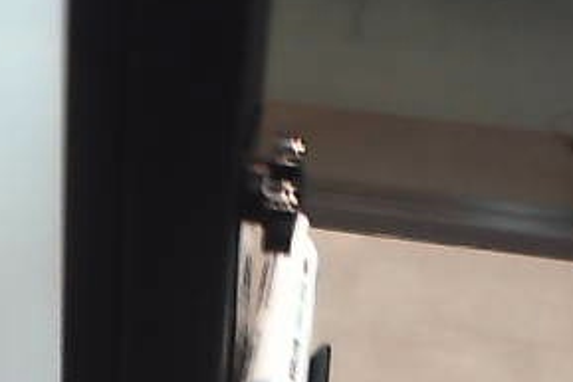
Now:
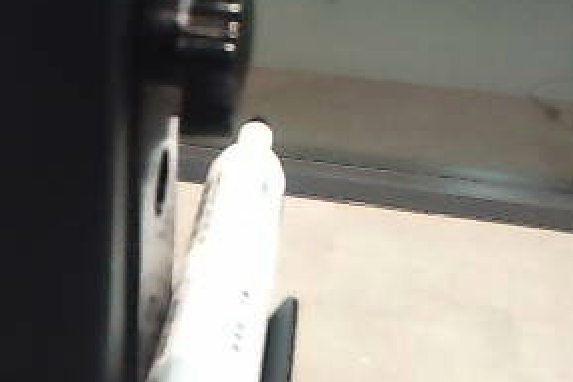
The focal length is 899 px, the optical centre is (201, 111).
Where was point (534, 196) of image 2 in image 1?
[556, 224]
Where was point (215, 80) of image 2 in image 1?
[281, 223]
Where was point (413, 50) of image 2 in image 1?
[435, 81]
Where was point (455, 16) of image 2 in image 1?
[476, 48]
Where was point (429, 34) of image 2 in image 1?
[451, 65]
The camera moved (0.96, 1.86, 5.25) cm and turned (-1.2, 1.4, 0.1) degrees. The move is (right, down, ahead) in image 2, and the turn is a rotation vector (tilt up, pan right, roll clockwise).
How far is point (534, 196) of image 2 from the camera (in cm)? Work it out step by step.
In image 1: (556, 224)
Lens distortion: small
Corrected for the turn = (556, 224) rotated by (1.2, -1.4, -0.1) degrees = (530, 203)
Shift in y = 203 - 196 = 7 px, too small to triangulate
Estimated depth ≈ 186.8 cm
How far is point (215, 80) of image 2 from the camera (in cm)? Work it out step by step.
In image 1: (281, 223)
Lens distortion: small
Corrected for the turn = (281, 223) rotated by (1.2, -1.4, -0.1) degrees = (259, 204)
Shift in y = 204 - 80 = 124 px
Pixels from centre = 204 - 111 = 93 px
Depth = (focal length * move down - pixels from centre * move ahead) / shift = (899 * 1.86 - 93 * 5.25) / 124 = (1672.14 - 488.25) / 124 = 1183.89 / 124 = 9.5 cm
